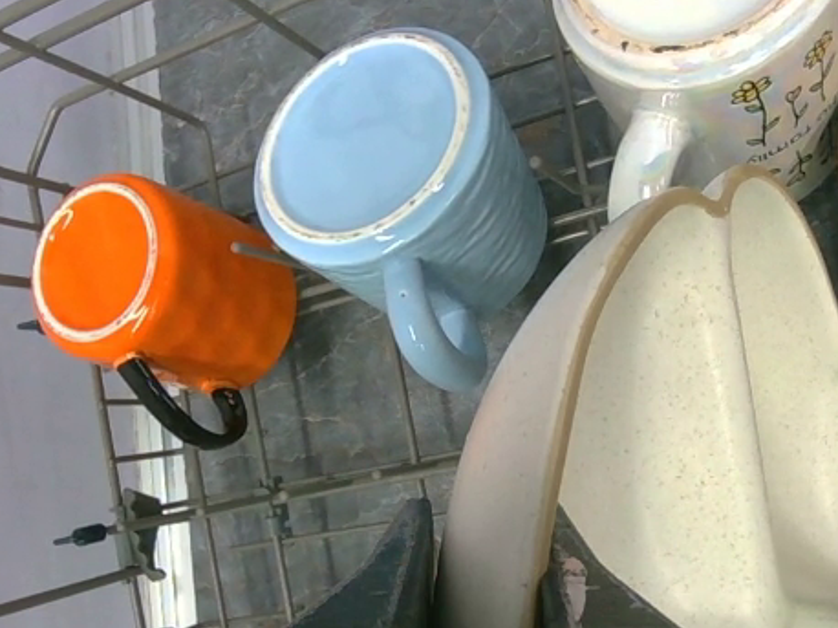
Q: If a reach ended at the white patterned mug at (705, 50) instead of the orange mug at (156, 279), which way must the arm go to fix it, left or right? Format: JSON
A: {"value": "left"}
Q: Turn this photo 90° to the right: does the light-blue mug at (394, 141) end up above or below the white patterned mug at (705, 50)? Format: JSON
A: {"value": "above"}
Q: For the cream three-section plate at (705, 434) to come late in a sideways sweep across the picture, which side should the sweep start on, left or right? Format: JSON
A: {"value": "left"}
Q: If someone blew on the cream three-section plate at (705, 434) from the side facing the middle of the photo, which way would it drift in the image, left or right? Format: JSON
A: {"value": "right"}
